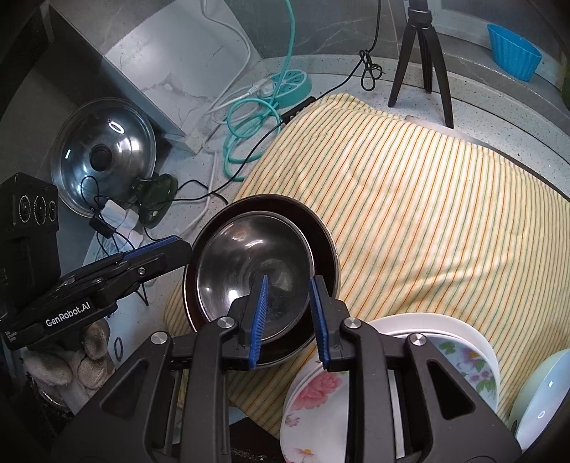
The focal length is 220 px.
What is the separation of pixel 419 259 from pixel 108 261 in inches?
10.79

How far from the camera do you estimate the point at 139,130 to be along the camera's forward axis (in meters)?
0.434

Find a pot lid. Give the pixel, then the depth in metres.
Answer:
[104,156], 0.354 metres

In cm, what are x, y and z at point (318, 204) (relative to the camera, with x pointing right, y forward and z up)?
(3.6, 24.0, 2.4)

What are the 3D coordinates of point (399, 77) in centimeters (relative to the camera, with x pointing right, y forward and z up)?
(16.7, 23.6, 21.8)

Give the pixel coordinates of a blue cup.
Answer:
[513,53]

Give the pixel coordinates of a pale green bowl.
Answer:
[545, 391]

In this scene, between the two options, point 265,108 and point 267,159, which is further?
point 265,108

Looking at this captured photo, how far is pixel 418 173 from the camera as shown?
20.7 centimetres

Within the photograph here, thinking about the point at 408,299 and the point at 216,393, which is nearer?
the point at 216,393

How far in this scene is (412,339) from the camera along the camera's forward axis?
6.3 cm

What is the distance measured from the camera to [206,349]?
0.062 meters

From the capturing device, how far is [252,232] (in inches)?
7.41

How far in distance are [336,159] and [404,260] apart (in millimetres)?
144

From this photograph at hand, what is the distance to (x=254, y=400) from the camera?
183mm

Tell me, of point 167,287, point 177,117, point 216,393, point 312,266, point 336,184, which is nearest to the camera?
point 216,393

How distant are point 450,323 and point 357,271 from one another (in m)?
0.103

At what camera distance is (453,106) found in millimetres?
249

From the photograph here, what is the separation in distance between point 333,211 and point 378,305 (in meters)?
0.108

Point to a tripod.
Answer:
[424, 53]

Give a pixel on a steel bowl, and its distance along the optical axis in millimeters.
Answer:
[243, 256], 192 millimeters

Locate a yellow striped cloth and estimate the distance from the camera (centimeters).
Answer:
(427, 213), 18.7 centimeters

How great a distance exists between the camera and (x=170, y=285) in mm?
329
